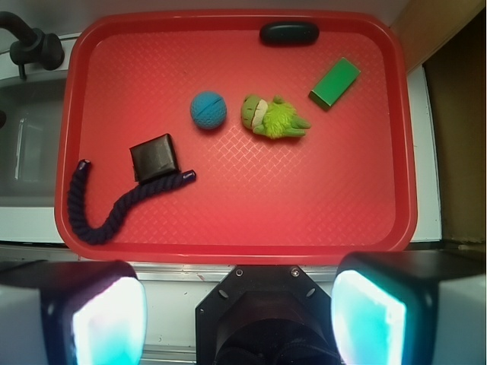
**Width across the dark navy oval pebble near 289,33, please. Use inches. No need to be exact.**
1 inch.

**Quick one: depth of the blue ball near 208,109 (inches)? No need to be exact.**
11 inches.

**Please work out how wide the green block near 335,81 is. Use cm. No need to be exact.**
3 centimetres.

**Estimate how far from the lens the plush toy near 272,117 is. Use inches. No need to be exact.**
11 inches.

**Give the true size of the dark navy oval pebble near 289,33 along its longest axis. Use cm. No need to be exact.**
7 centimetres.

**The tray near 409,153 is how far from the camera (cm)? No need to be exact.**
28 centimetres.

